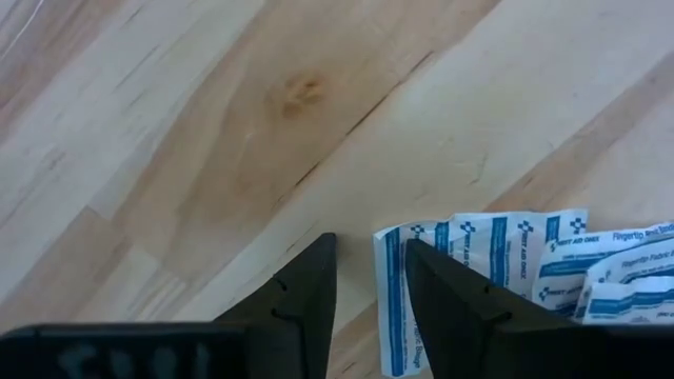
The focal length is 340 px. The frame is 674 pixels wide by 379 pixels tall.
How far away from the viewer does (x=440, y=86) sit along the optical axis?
91 millimetres

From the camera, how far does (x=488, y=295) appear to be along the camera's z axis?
0.225ft

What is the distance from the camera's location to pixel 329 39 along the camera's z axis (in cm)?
8.7

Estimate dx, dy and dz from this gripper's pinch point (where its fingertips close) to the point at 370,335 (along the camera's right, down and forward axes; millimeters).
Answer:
(0, 30, 7)

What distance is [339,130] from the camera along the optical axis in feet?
0.310

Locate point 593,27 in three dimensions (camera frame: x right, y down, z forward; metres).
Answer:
(0.065, -0.042, 0.086)

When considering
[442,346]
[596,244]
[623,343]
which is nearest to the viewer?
[623,343]

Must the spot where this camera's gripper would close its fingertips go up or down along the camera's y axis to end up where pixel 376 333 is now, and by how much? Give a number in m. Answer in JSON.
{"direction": "down", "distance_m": 0.029}

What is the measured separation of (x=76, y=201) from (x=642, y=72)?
16.4 cm

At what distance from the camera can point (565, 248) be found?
100 mm

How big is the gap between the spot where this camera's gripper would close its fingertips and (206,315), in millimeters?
59

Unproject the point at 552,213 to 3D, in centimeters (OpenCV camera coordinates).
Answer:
(6.3, 0.6, 10.1)

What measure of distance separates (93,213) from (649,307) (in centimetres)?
17.4

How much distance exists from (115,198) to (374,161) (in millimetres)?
78

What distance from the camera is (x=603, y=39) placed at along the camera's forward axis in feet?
0.286

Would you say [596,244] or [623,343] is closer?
[623,343]

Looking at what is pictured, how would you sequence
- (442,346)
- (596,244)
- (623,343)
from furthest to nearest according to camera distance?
(596,244), (442,346), (623,343)

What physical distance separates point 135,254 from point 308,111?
71mm

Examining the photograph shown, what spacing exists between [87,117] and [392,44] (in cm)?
8.5

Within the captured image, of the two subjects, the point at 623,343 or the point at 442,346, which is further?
the point at 442,346

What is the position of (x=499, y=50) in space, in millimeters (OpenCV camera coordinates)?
(41, -37, 88)

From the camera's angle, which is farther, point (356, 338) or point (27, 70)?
point (356, 338)

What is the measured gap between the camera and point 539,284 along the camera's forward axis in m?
0.107

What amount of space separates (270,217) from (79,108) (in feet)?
0.197

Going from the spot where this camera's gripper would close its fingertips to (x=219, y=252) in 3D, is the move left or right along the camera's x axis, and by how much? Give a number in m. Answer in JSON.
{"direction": "left", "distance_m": 0.048}

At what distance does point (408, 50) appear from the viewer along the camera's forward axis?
8.8 cm

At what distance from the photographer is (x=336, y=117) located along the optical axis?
0.307 ft
